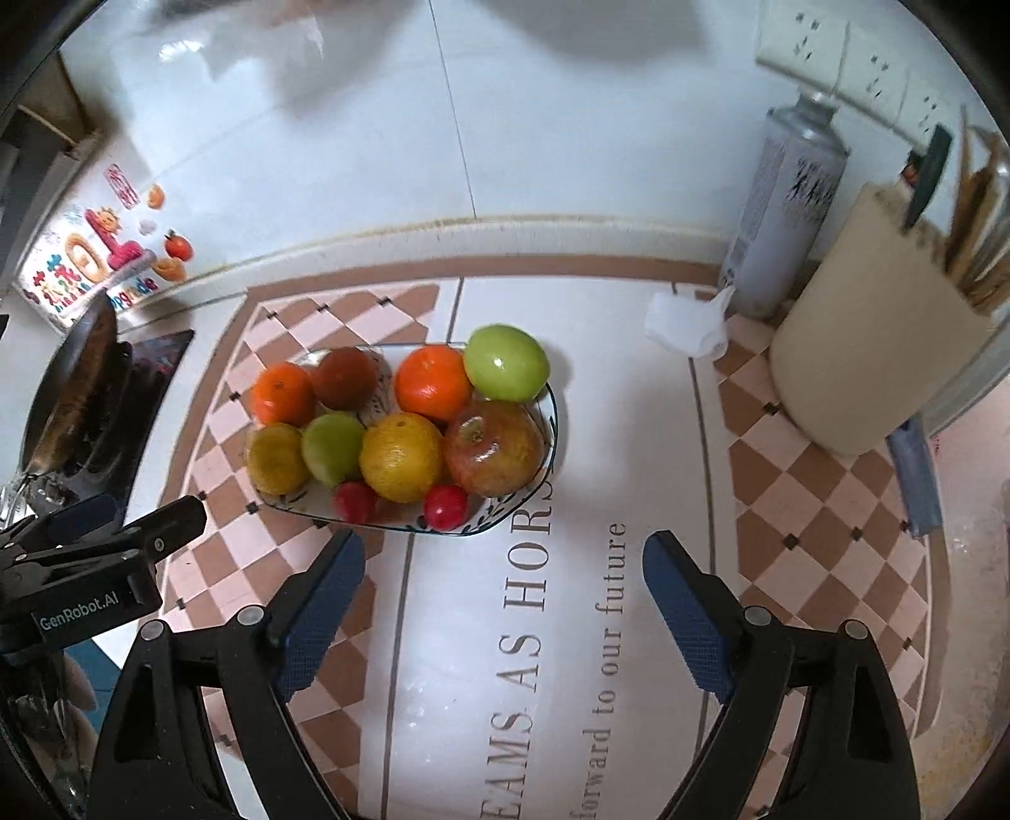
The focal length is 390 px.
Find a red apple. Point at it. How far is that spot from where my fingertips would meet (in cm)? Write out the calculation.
Where the fingertips would meet: at (505, 535), depth ≈ 12.9 cm
Red apple: at (492, 442), depth ≈ 23.7 cm
Ahead = object depth - fingertip depth = 23.7 - 12.9 = 10.8 cm
Right of the fingertips ≈ -0.7 cm
Down from the fingertips ≈ -2.8 cm
Distance = √(ahead² + right² + down²) = √(10.8² + (-0.7)² + (-2.8)²) = 11.2 cm
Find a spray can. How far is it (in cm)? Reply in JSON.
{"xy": [780, 240], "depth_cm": 25.3}
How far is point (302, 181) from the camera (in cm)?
32.6
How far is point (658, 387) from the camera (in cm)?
32.0
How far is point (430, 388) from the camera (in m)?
0.278
